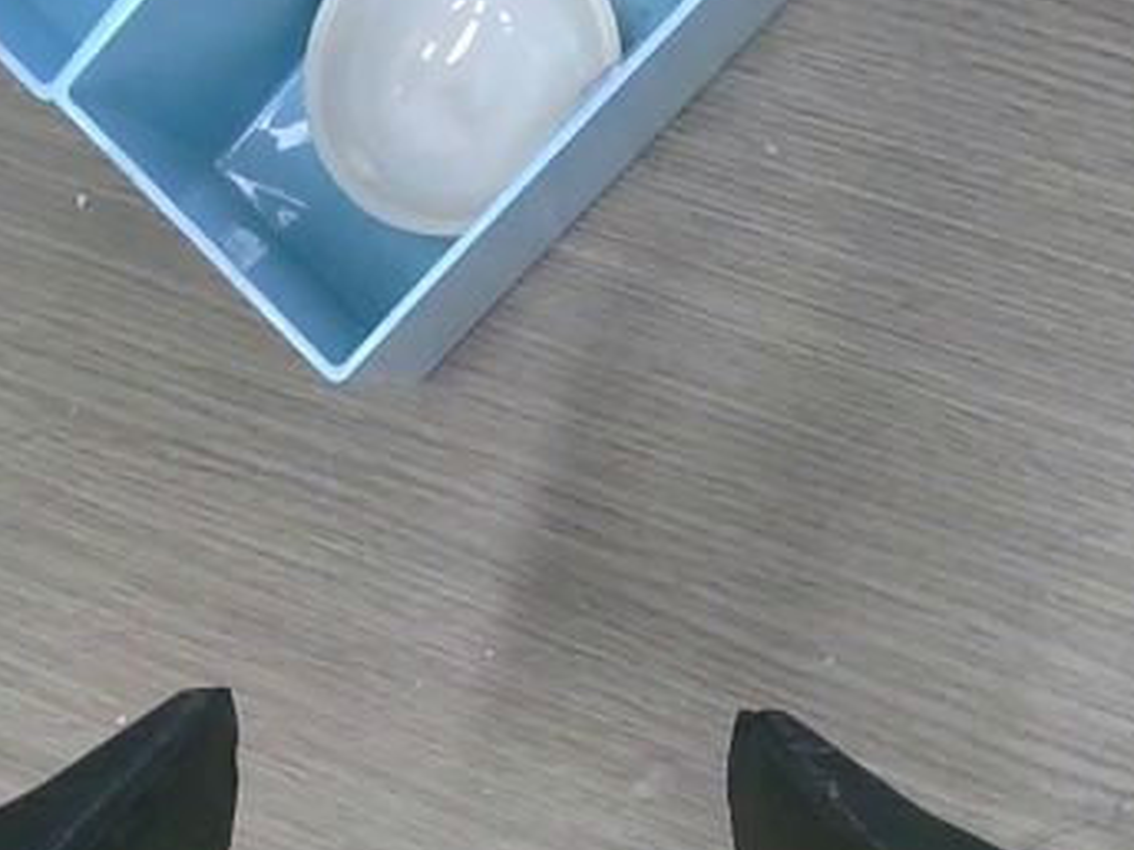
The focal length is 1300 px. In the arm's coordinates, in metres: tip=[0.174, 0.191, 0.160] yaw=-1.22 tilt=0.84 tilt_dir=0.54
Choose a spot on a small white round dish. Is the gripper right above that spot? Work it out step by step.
Small white round dish: pixel (464, 34)
Where the gripper would land: (621, 629)
Gap right in the image ≈ -0.031 m
Gap up in the image ≈ 0.123 m
Image right, in the arm's axes = (cos(yaw), sin(yaw)) = (cos(-1.22), sin(-1.22)) = (0.344, -0.939)
Image up, in the arm's axes = (-sin(yaw), cos(yaw)) = (0.939, 0.344)
Move = gap right × image right + gap up × image up = -0.031 × (0.344, -0.939) + 0.123 × (0.939, 0.344) = (0.105, 0.071) m
Target = tip + move = (0.174, 0.191) + (0.105, 0.071) = (0.279, 0.262) m
Distance to move = √(0.105² + 0.071²) = 0.127 m
Lined up (within 0.02 m)? 0.127 ≥ 0.02, so no
